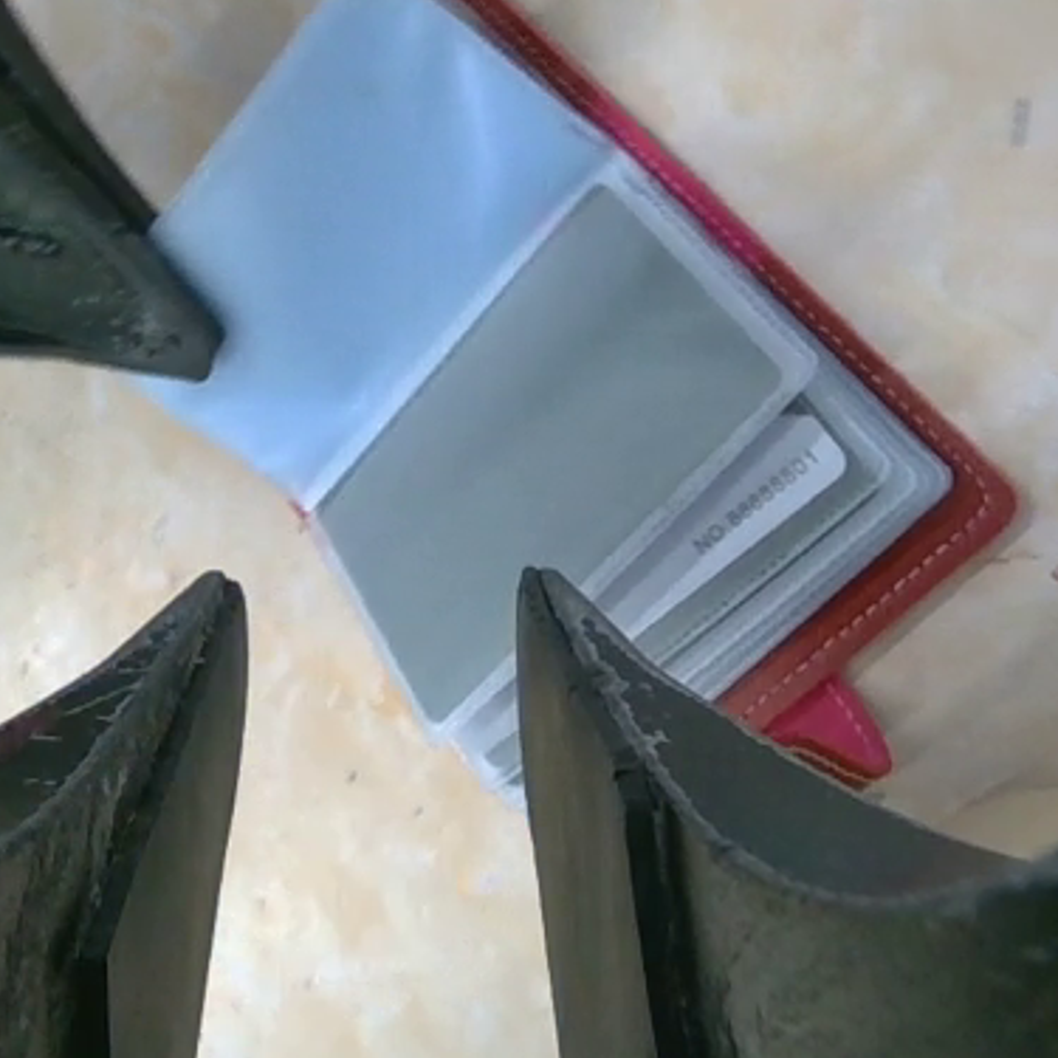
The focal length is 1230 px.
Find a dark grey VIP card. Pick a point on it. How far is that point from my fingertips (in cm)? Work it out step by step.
Where the fingertips would meet: pixel (380, 598), depth ~ 14.9 cm
Dark grey VIP card: pixel (607, 385), depth ~ 21.3 cm
Ahead = object depth - fingertip depth = 21.3 - 14.9 = 6.4 cm
Right of the fingertips ~ 3.8 cm
Down from the fingertips ~ -2.8 cm
Straight-line distance = sqrt(ahead**2 + right**2 + down**2) = sqrt(6.4**2 + 3.8**2 + (-2.8)**2) = 8.0 cm
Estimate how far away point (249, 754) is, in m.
0.27
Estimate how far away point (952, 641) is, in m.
0.19
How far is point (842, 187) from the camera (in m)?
0.20
